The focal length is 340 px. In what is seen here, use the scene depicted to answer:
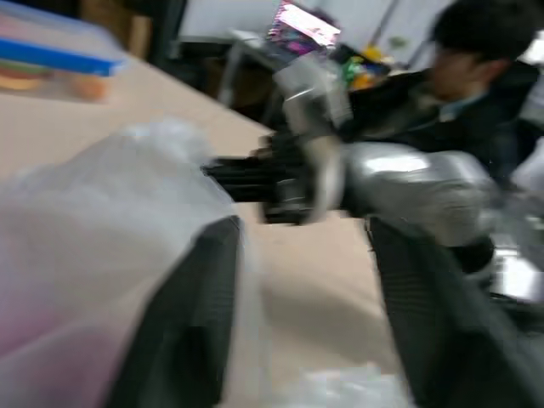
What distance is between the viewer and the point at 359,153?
25.6 centimetres

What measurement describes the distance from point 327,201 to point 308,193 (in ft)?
0.04

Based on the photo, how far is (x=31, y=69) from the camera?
1.361 feet

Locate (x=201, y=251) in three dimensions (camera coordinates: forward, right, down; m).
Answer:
(0.074, -0.016, 0.010)

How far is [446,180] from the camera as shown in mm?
240

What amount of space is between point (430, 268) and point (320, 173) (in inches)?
5.50

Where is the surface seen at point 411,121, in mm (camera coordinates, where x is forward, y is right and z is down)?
(914, 382, -234)

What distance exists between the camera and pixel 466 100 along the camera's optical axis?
883 millimetres

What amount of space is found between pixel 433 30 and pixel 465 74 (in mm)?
144

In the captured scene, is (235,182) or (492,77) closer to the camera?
(235,182)

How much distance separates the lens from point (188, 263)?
0.07m

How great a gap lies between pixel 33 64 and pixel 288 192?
1.287 feet

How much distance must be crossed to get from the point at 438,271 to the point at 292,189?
0.498ft

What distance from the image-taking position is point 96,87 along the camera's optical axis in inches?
18.74

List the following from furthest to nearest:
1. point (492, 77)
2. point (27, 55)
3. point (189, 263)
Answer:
1. point (492, 77)
2. point (27, 55)
3. point (189, 263)

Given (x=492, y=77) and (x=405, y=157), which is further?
(x=492, y=77)

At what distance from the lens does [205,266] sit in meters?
0.07

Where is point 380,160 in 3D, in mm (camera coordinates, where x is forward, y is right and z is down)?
(252, 81, -35)

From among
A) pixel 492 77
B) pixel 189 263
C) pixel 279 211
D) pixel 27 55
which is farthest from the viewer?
pixel 492 77

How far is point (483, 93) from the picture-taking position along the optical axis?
0.88 metres

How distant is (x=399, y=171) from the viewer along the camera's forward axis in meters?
0.25

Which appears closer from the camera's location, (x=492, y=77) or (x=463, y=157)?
(x=463, y=157)

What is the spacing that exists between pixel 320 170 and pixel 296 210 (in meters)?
0.03
